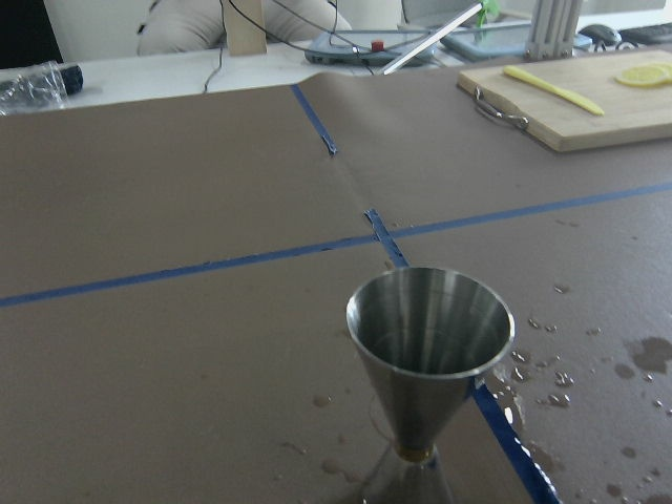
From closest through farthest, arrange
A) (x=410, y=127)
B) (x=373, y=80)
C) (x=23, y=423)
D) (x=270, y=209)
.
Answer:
1. (x=23, y=423)
2. (x=270, y=209)
3. (x=410, y=127)
4. (x=373, y=80)

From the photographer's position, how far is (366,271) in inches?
13.60

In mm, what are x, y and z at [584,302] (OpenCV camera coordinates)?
(158, 31, 312)

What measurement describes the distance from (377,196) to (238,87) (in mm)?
690

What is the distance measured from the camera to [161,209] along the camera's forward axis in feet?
1.383

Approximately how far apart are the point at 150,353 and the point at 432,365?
18.9 cm

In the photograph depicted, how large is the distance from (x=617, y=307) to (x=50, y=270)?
1.282 ft

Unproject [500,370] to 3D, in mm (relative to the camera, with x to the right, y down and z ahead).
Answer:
(91, 64, 272)

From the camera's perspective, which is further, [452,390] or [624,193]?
[624,193]

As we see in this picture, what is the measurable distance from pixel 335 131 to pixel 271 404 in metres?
0.362

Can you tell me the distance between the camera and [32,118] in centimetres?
60.8

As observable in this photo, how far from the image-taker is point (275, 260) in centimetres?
35.8

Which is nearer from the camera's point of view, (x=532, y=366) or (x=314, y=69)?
(x=532, y=366)

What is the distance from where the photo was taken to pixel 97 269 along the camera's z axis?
1.169 feet

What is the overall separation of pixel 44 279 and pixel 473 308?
31.9 cm

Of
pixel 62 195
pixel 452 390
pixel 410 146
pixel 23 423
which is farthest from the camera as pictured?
pixel 410 146

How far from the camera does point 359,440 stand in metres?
0.240

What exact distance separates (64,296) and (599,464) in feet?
1.094

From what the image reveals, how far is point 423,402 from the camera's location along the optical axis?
0.139 m

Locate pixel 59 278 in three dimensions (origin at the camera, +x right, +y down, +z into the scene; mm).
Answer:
(-198, 17, 349)

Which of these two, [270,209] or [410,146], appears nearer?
[270,209]

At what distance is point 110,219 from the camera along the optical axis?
0.410 meters

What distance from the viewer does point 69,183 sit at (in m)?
0.466
